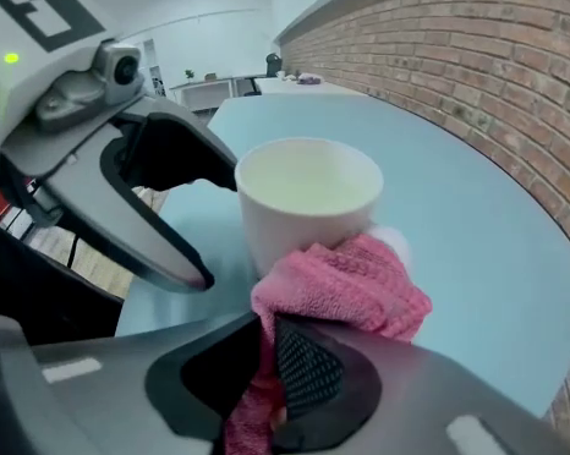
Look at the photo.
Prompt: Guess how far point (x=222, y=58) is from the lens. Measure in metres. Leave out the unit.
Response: 2.827

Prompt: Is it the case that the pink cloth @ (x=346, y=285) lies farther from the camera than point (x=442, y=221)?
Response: no

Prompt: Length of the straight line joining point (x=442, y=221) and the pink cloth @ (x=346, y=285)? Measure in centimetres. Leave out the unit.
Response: 20.2

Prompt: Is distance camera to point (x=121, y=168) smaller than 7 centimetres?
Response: no

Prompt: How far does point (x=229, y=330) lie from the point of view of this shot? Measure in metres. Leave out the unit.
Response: 0.077

